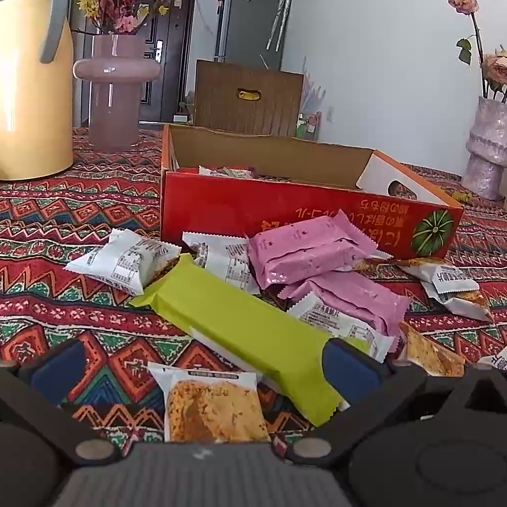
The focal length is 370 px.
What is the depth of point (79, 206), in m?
0.39
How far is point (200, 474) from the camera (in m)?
0.05
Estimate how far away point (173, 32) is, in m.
4.19
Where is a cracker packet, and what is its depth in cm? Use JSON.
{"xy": [213, 403], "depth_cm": 15.7}
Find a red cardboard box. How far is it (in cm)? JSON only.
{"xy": [289, 213], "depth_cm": 31.7}
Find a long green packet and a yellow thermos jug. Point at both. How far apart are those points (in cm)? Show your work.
Long green packet: at (248, 332), depth ≈ 20.9 cm
Yellow thermos jug: at (26, 83), depth ≈ 38.4 cm
Gap across the image ≈ 35.1 cm
Depth gap = 38.4 - 20.9 = 17.5 cm
Straight-line distance = √(gap across the image² + depth gap²) = √(35.1² + 17.5²) = 39.2 cm
